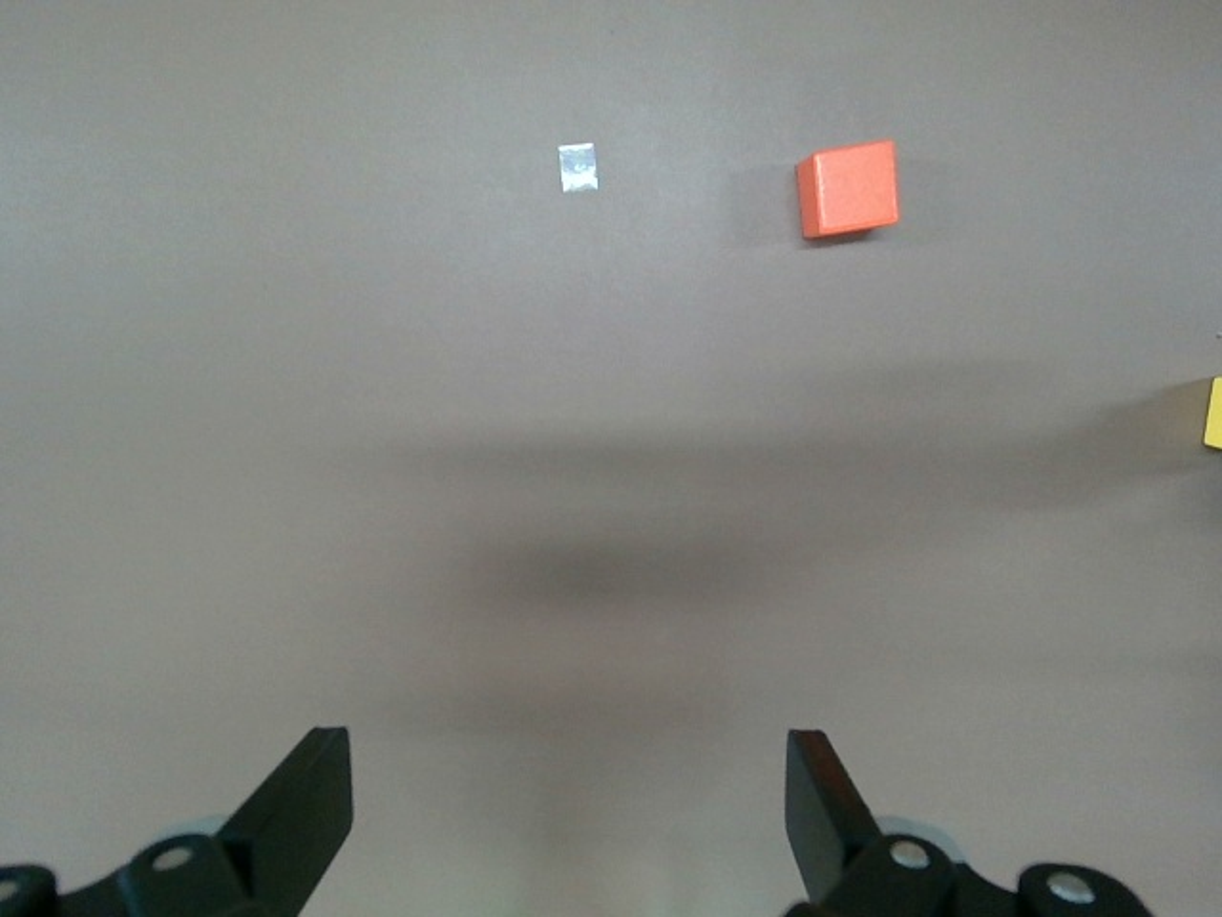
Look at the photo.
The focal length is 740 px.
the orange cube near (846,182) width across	58 millimeters
